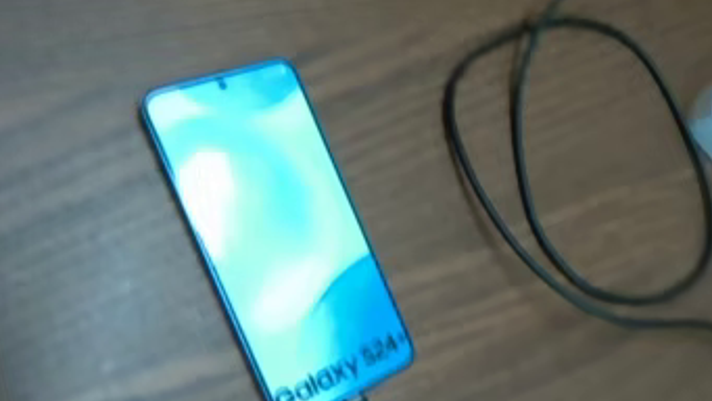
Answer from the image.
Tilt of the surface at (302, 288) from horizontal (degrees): 2
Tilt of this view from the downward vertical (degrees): 29
